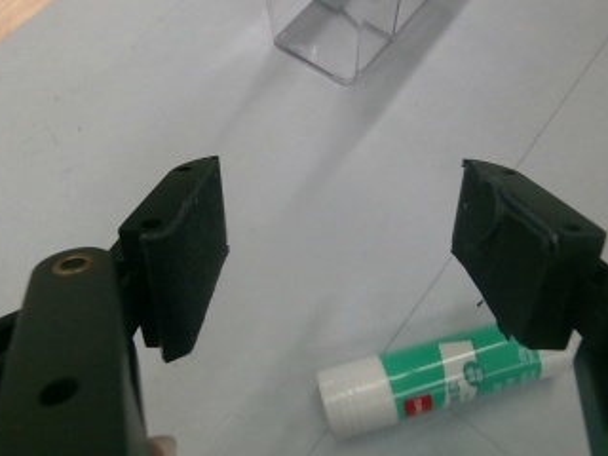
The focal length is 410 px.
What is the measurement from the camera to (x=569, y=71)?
22.0cm

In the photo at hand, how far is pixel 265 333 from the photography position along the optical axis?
186 millimetres

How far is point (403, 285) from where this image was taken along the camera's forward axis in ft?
0.617

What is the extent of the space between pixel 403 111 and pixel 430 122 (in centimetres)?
1.5

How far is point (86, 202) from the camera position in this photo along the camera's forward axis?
0.713 feet

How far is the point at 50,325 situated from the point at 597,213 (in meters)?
0.219

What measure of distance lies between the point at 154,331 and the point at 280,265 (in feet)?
0.376

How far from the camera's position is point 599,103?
0.693 ft

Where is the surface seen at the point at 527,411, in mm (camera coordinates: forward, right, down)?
(164, 91, 74)

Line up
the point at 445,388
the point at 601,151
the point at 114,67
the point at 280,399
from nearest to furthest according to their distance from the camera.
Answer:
the point at 445,388, the point at 280,399, the point at 601,151, the point at 114,67

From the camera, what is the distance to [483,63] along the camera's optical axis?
0.227 meters

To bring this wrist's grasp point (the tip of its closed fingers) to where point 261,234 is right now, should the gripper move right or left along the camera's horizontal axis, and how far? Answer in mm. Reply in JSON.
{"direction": "left", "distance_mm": 28}

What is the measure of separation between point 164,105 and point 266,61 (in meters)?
0.064

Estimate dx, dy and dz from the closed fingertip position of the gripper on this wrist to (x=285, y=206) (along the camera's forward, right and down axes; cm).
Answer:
(10.0, -1.6, -0.6)

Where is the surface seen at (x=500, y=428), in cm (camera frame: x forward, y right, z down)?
(16.3, 7.9, 8.1)

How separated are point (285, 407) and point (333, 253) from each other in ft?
0.232

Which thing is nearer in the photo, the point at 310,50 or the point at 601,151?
the point at 601,151

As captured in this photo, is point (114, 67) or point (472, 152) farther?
point (114, 67)

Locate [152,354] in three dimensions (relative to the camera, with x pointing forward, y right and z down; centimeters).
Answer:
(18.6, -6.8, 5.7)

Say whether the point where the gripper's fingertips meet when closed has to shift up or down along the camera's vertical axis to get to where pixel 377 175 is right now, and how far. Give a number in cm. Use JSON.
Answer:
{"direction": "up", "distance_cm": 2.2}

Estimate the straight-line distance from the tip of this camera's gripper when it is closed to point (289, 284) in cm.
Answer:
9.2

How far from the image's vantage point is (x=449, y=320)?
0.180 meters

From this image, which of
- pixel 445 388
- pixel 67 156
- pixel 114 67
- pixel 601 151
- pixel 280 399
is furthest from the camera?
pixel 114 67

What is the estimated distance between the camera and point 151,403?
0.585ft

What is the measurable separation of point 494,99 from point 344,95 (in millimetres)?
80

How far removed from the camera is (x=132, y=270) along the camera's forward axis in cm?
8.0
